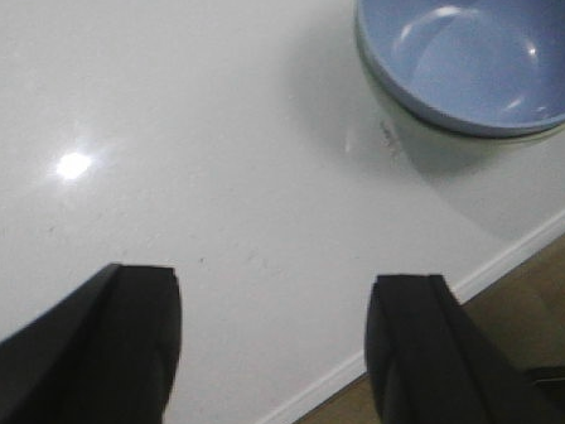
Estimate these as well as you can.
(1) Depth reading at the spot at (53, 138)?
A. 72 mm
B. 125 mm
C. 374 mm
D. 216 mm
Solution: C
(2) Depth reading at the spot at (209, 247)?
A. 232 mm
B. 104 mm
C. 346 mm
D. 155 mm
Solution: C
(3) Depth reading at the spot at (223, 140)?
A. 523 mm
B. 367 mm
Solution: B
